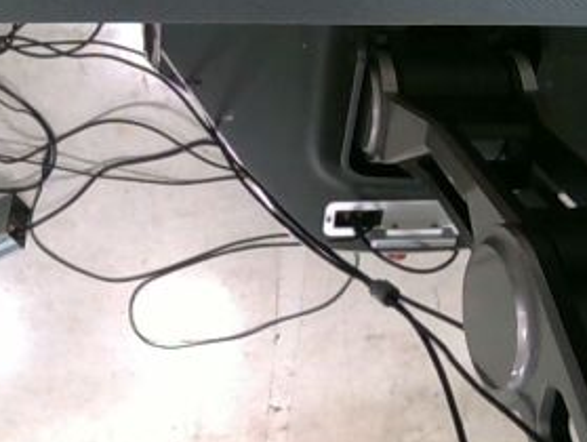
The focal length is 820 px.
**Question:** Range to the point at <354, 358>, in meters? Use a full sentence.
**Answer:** The point at <354, 358> lies at roughly 1.825 meters from the camera.

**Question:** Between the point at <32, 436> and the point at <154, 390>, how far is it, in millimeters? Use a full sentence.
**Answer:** Between the point at <154, 390> and the point at <32, 436>, the distance is 344 millimeters.

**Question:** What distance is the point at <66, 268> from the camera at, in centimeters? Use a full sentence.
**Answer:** The distance between the lens and the point at <66, 268> is 151.6 centimeters.

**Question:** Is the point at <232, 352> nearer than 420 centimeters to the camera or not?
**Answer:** Yes

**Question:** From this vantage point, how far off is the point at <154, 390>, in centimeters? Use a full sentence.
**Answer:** The camera is separated from the point at <154, 390> by 182.2 centimeters.

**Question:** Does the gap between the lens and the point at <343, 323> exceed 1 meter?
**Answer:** Yes

